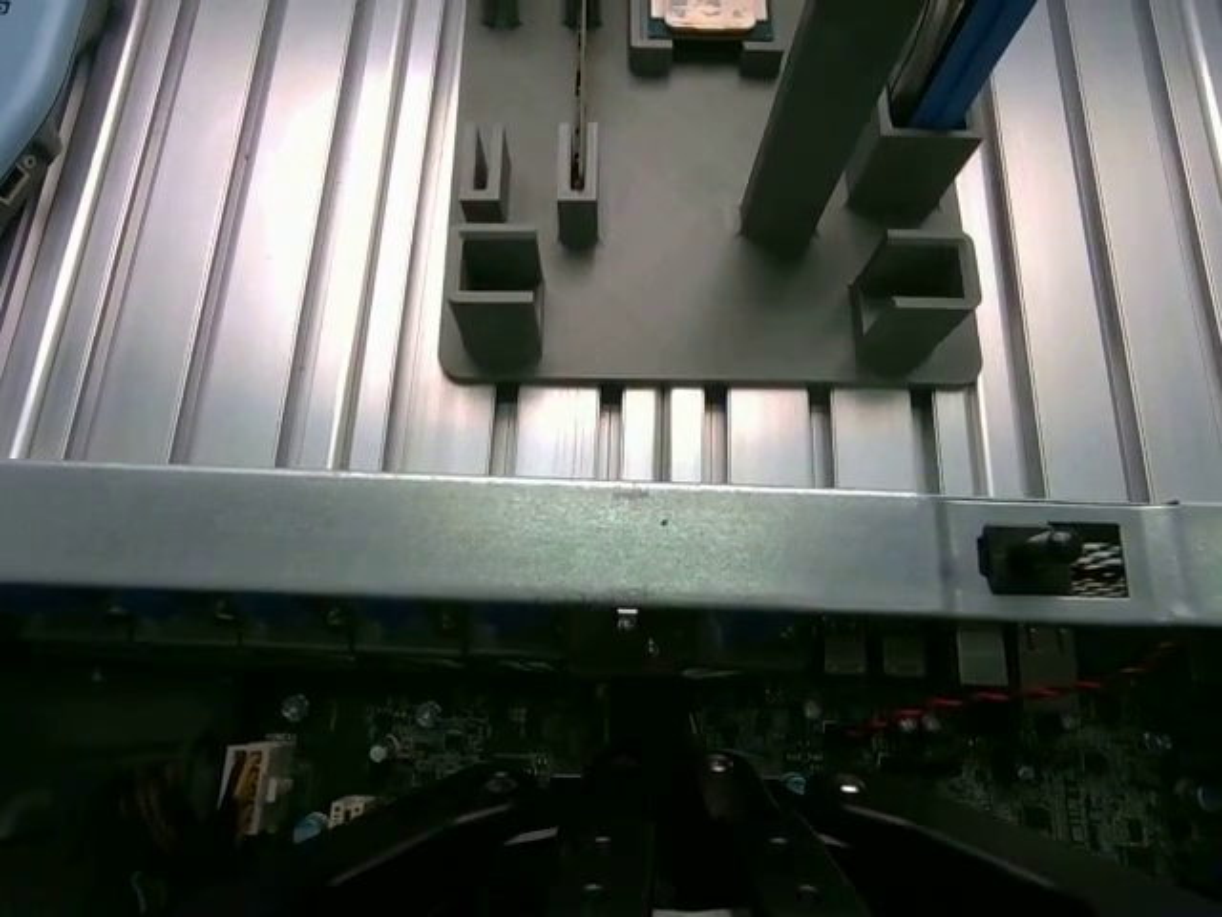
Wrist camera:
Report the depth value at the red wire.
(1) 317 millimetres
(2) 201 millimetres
(2)

